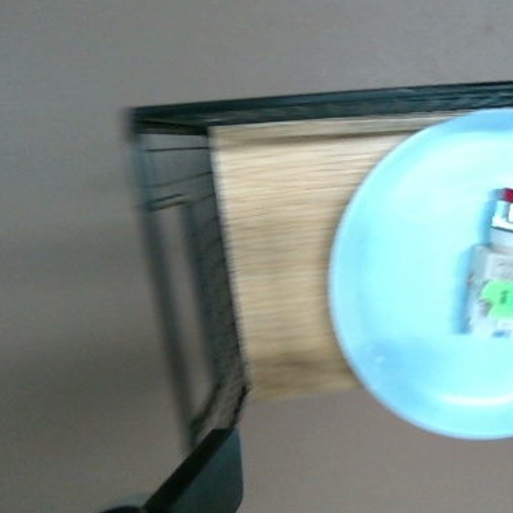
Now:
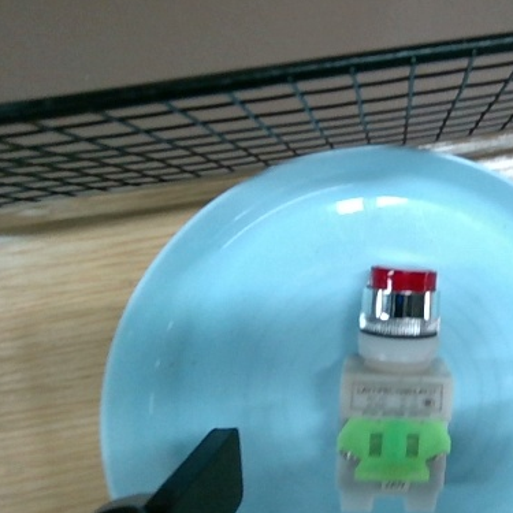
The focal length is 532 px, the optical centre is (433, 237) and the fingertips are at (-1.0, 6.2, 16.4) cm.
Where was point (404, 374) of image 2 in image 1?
out of view
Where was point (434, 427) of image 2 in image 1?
out of view
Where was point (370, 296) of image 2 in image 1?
[502, 206]
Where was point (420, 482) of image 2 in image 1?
out of view
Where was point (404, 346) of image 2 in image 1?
out of view
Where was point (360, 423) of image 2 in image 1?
[496, 284]
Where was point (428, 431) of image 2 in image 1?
out of view
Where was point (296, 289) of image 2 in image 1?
[447, 197]
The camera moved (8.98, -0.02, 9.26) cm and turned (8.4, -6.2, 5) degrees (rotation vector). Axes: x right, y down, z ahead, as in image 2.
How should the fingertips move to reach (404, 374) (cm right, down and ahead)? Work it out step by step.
Same point in image 1: out of view, so can't triangulate
Estimated depth ~ 17.8 cm
Right of the camera = (x - centre x) * depth / focal length = (404 - 433) * 17.8 / 532 = -1.0 cm
Down from the camera = (y - centre y) * depth / focal length = (374 - 237) * 17.8 / 532 = 4.6 cm
From the fingertips = (right, down, depth) - fingertips = (-1.0, 4.6, 17.8) - (-1.0, 6.2, 16.4) = (0.0, -1.6, 1.4) cm
Between the fingers? no
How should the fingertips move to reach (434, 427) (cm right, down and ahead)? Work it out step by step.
Same point in image 1: out of view, so can't triangulate
Estimated depth ~ 17.7 cm
Right of the camera = (x - centre x) * depth / focal length = (434 - 433) * 17.7 / 532 = 0.0 cm
Down from the camera = (y - centre y) * depth / focal length = (427 - 237) * 17.7 / 532 = 6.3 cm
From the fingertips = (right, down, depth) - fingertips = (0.0, 6.3, 17.7) - (-1.0, 6.2, 16.4) = (1.0, 0.1, 1.3) cm
Between the fingers? maybe
